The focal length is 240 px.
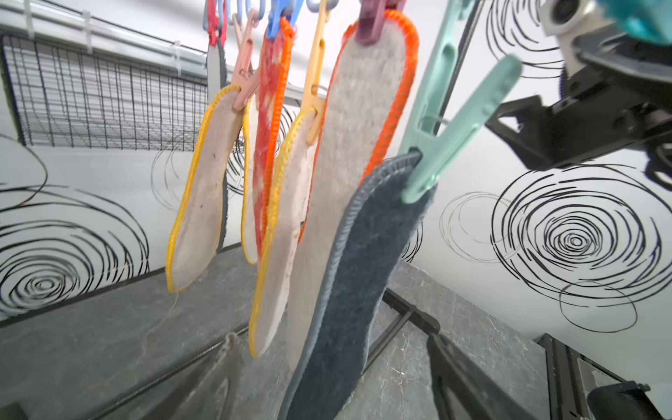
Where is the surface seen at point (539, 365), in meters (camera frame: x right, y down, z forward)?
(0.457, 0.317, 0.518)

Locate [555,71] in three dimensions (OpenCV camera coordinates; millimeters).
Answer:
(488, -291, 514)

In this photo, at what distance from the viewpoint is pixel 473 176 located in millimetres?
648

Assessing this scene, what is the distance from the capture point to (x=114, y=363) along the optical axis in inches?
13.51

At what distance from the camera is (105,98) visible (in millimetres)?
369

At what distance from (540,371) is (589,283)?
222 millimetres

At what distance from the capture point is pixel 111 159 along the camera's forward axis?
0.417 m

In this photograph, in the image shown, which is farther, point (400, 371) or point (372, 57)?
point (400, 371)

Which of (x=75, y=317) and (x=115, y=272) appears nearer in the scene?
(x=75, y=317)

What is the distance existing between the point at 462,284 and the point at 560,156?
1.939 feet

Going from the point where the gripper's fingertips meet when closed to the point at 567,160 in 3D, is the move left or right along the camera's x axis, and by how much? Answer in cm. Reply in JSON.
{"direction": "right", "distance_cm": 20.8}

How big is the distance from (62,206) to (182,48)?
0.319m

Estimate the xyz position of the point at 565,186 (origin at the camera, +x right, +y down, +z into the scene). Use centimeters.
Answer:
(53.0, -5.7, 53.4)

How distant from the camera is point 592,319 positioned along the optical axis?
0.545 m

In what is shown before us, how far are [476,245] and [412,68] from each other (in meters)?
0.703

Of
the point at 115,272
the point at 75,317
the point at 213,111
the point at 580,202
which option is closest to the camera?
the point at 213,111

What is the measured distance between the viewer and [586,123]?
19.9 centimetres

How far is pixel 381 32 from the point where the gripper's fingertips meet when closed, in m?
0.125

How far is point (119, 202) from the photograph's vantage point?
0.450 metres

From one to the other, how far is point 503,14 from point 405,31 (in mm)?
696

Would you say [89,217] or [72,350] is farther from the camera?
[89,217]

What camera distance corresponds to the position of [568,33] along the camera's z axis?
21.5cm

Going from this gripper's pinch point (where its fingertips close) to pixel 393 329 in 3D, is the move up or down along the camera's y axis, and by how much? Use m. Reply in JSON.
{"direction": "down", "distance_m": 0.179}

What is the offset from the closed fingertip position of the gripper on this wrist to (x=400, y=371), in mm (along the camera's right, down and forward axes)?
(124, 225, 337)

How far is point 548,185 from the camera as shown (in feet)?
1.810

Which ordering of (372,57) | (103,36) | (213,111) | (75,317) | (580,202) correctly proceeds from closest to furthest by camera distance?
1. (372,57)
2. (213,111)
3. (103,36)
4. (75,317)
5. (580,202)

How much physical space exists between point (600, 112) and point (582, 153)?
1.26 inches
